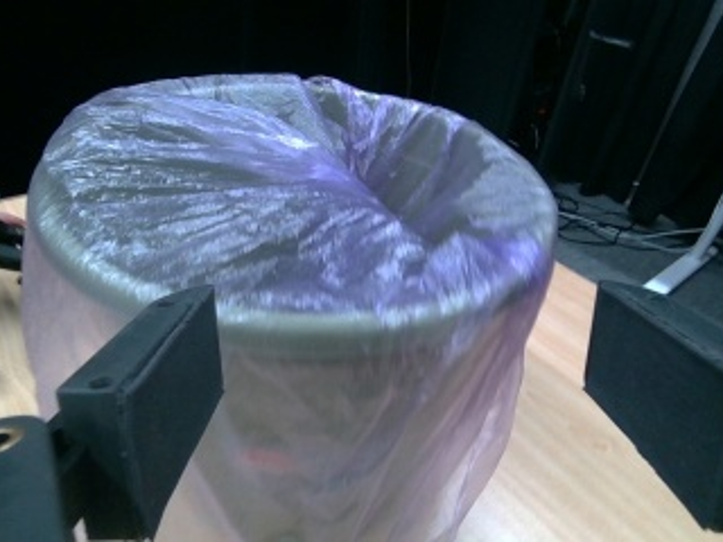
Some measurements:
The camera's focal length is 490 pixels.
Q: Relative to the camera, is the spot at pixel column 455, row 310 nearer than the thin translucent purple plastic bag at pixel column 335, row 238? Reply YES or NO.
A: YES
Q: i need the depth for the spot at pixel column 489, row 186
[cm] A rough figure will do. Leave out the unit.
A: 22
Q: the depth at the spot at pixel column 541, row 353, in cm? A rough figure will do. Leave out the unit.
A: 42
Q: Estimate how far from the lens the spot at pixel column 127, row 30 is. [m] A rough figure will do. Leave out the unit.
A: 1.14
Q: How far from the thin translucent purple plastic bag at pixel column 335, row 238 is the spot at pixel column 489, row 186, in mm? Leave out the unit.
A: 84
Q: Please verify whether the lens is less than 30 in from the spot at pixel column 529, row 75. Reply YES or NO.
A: NO
